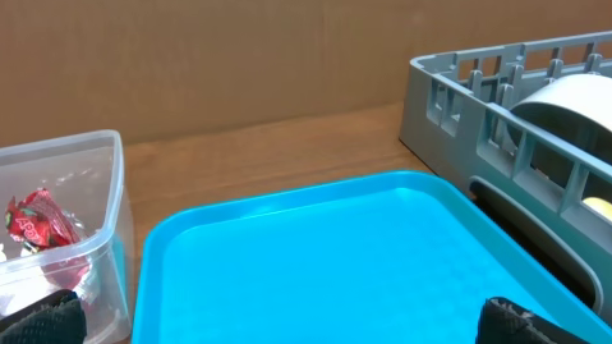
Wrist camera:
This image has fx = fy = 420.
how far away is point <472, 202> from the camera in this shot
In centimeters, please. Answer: 39.8 centimeters
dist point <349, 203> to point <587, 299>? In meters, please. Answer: 0.207 meters
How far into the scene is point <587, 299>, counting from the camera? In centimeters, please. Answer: 30.6 centimeters
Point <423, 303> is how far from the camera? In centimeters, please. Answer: 31.2 centimeters
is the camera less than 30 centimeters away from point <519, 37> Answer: No
